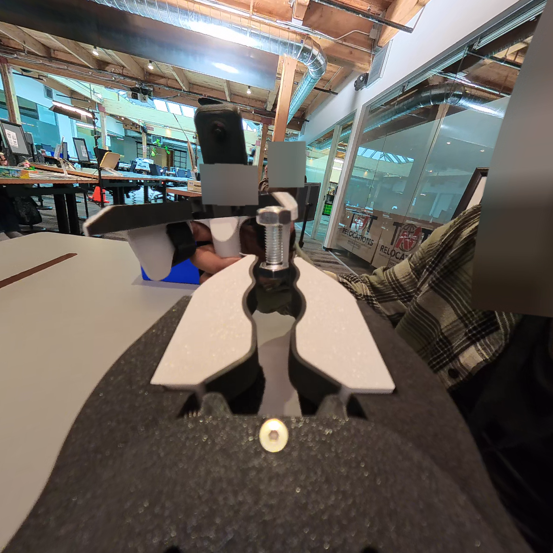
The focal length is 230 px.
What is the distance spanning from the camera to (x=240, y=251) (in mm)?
221

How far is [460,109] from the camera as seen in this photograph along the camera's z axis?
264.1 centimetres

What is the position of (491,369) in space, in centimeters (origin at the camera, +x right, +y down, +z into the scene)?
(24.4, 10.6, 26.4)

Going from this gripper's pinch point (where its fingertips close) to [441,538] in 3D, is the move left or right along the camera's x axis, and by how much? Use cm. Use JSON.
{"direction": "right", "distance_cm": 2.8}

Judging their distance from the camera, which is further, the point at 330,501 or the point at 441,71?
the point at 441,71

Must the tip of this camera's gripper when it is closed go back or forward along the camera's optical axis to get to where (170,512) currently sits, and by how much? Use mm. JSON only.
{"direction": "back", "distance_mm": 104}

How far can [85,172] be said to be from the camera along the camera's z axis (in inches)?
108.56

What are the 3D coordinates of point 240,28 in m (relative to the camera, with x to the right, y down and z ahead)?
(-0.439, -2.983, 2.792)

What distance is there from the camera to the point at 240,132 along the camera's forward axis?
0.726ft

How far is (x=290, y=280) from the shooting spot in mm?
125

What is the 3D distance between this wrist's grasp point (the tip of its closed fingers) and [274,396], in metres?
0.20

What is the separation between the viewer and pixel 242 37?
287.7cm

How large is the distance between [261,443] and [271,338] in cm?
33.8

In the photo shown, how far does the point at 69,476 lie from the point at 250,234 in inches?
7.54

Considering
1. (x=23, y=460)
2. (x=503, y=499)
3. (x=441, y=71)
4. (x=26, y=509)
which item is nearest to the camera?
(x=26, y=509)

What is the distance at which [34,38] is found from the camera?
15.712 feet

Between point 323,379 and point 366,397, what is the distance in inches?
0.46

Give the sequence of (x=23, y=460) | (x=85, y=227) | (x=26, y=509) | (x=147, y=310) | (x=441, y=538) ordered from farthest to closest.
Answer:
(x=147, y=310)
(x=23, y=460)
(x=26, y=509)
(x=85, y=227)
(x=441, y=538)

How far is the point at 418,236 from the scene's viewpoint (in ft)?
8.57

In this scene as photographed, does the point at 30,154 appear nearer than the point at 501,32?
No

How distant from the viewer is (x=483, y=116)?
254.1 cm

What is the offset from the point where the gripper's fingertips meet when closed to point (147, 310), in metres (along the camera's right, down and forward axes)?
(-0.218, 0.067, 0.248)

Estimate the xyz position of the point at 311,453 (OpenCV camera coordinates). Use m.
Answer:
(0.007, 0.036, 0.047)

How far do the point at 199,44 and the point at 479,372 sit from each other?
4668 mm

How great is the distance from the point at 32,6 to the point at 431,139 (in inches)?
203.21

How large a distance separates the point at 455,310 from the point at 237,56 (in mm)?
4512

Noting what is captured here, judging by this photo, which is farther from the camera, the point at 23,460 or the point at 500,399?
the point at 500,399
